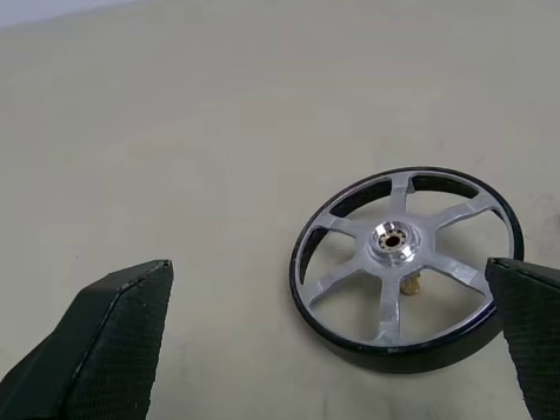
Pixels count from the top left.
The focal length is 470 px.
If I'm looking through this camera, how far away is the spoked rotor at 408,259? 15.8 cm
Looking at this photo, what's the depth of the spot at 554,346? 7.6 cm
Can you estimate how far the spoked rotor at 408,259 is from the spot at 550,394? 8.2 cm
Do you think the spot at 381,345 or the spot at 550,394 is closer to the camera? the spot at 550,394
Guess how far the spot at 502,215 is from the lens. 15.7 cm
From this vantage point, how far off is the spot at 397,330? 14.9 cm
How far is the spot at 502,215 away from the spot at 275,355? 9.2 cm
